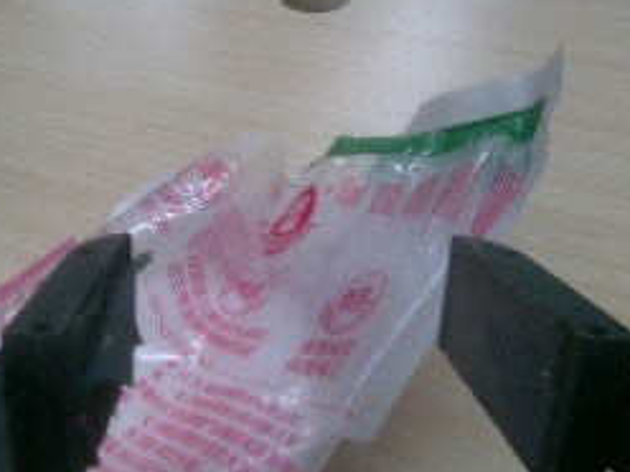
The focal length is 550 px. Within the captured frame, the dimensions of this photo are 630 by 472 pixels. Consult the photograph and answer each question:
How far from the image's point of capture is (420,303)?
12.7 cm

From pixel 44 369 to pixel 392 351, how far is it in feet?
0.25

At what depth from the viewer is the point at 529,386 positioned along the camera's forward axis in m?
0.08

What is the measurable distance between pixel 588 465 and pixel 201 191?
0.11 metres

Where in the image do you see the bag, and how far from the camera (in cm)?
(298, 310), 15.2 cm

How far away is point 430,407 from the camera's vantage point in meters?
0.18

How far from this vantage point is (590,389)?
2.80 inches

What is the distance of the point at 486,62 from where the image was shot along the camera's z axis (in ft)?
1.13

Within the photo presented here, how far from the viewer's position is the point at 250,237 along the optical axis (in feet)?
0.57

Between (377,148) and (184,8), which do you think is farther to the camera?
(184,8)

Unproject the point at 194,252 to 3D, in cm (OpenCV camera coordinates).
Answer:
(-3.4, 0.5, 15.4)

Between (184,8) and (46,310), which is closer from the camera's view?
(46,310)

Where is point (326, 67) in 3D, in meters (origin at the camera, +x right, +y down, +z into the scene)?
(0.006, -0.102, 0.336)

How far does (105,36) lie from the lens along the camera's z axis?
0.36 metres

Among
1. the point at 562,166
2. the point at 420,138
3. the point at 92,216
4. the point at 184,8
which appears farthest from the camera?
the point at 184,8

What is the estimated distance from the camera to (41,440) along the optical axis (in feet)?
0.21

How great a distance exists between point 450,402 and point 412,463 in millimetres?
25

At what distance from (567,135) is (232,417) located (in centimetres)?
24.1
